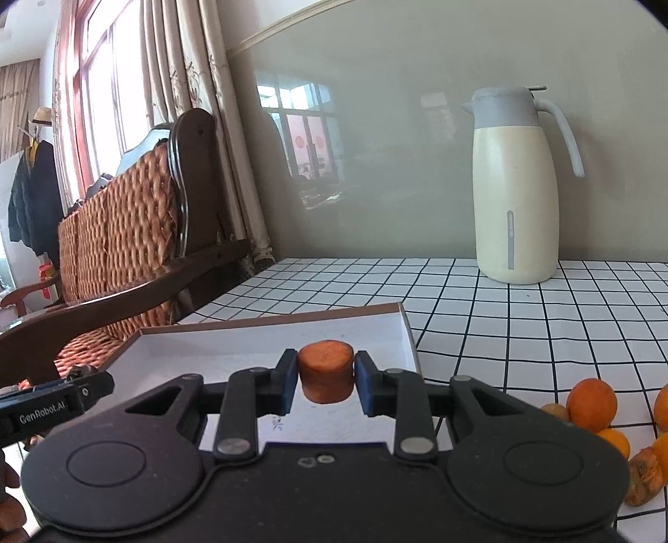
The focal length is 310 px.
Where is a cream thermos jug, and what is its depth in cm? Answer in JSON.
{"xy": [515, 188], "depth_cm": 33.4}
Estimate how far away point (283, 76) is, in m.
0.576
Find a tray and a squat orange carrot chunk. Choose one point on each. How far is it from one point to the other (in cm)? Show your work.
Tray: pixel (407, 329), depth ≈ 25.9 cm
Squat orange carrot chunk: pixel (326, 374), depth ≈ 12.2 cm
Offset in the image plane ≈ 6.9 cm
Depth offset = 25.9 − 12.2 = 13.7 cm
Total distance = √(offset in the image plane² + depth offset²) = √(6.9² + 13.7²) = 15.3 cm
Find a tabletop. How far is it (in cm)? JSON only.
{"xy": [501, 317], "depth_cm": 31.9}
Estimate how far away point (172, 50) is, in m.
0.586
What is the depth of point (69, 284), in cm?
127.2
